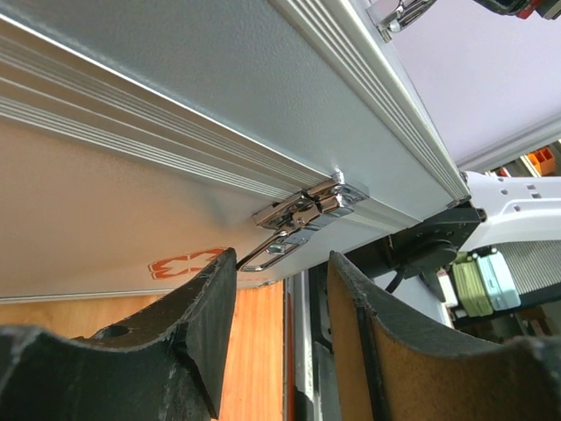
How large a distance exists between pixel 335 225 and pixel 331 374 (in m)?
0.182

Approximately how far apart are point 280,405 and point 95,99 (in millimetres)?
238

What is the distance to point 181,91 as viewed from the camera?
0.277 ft

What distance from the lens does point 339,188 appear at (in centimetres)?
14.3

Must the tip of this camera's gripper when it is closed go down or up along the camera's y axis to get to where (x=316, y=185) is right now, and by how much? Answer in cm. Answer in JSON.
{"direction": "up", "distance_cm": 2.8}

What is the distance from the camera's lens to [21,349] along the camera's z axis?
3.3cm

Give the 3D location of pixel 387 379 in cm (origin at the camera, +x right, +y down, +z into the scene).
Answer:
(1.8, 2.9, 6.4)

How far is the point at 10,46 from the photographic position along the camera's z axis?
0.208 ft

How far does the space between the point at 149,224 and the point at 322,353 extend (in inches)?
9.66

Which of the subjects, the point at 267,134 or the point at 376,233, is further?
the point at 376,233

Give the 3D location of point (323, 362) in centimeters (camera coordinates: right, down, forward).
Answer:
(3.7, 13.1, 32.5)

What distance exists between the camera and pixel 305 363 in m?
0.302

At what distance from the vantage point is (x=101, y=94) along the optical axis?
0.077 meters

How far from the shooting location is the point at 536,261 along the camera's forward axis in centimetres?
366.8

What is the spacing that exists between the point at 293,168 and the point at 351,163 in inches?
0.99

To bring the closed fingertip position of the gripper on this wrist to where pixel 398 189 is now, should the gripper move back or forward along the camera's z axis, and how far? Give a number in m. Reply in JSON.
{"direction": "forward", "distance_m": 0.035}

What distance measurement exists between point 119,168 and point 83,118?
0.020 meters

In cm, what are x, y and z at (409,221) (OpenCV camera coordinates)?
(8.4, 0.7, 24.6)

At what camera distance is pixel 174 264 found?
6.79 inches

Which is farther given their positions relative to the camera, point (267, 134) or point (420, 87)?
point (420, 87)

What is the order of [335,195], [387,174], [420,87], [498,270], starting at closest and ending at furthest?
[335,195]
[387,174]
[420,87]
[498,270]

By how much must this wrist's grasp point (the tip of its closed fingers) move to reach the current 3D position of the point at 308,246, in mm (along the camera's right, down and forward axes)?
(16, 3, 74)

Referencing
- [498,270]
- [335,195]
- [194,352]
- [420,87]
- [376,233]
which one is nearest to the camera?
[194,352]

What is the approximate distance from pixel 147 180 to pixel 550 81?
2.317 feet

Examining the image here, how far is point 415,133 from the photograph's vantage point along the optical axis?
139mm

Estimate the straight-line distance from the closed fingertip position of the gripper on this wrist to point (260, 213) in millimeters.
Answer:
20
